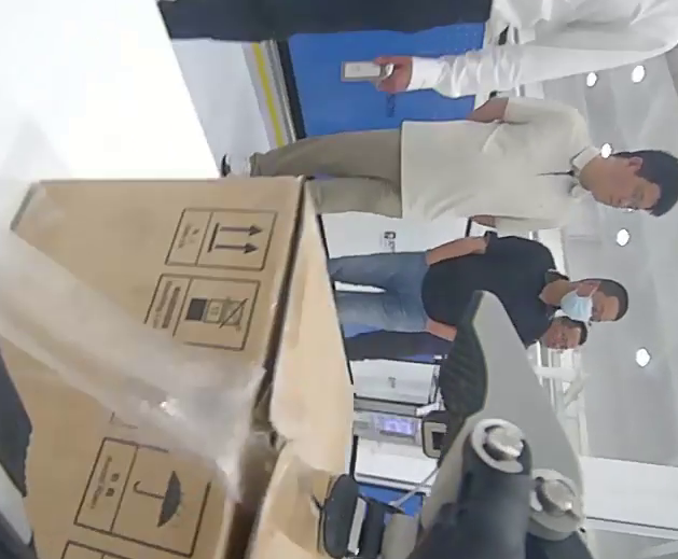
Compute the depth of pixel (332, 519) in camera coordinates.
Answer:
37.9 cm.
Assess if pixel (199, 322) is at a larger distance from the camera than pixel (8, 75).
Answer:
No.
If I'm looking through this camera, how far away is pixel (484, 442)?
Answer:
8.5 cm.
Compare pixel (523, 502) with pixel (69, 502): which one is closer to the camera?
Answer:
Pixel (523, 502).
